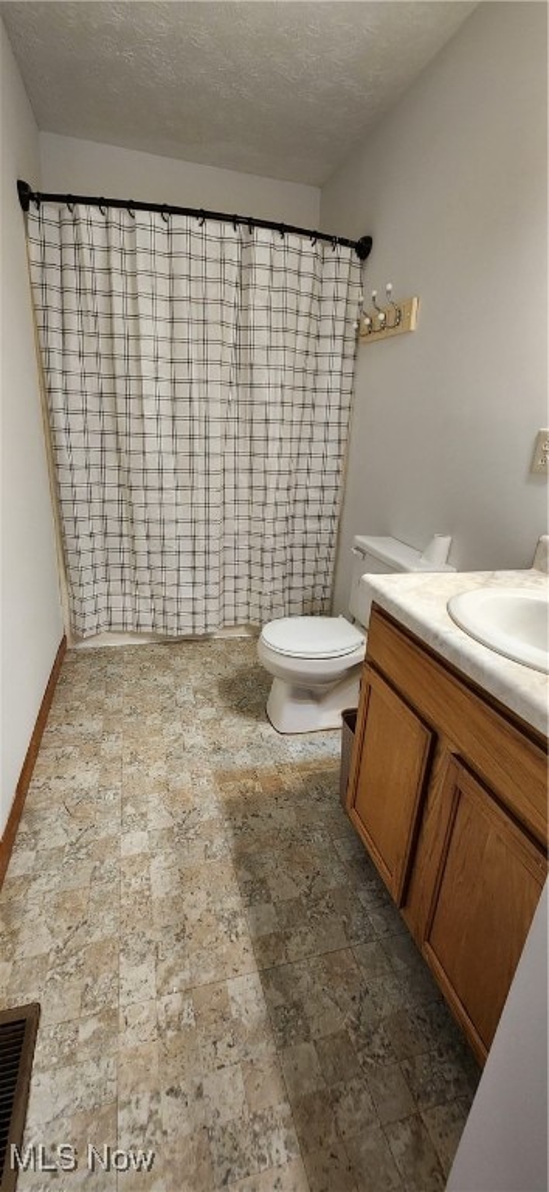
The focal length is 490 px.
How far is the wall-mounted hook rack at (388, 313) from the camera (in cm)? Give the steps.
Endpoints: (359, 313), (418, 313)
True size ≈ 23.8 cm
Size in the image = 418 - 359 = 59 px
Distance = focal length × true size / size in the image = 490 × 23.8 / 59 = 197.7 cm
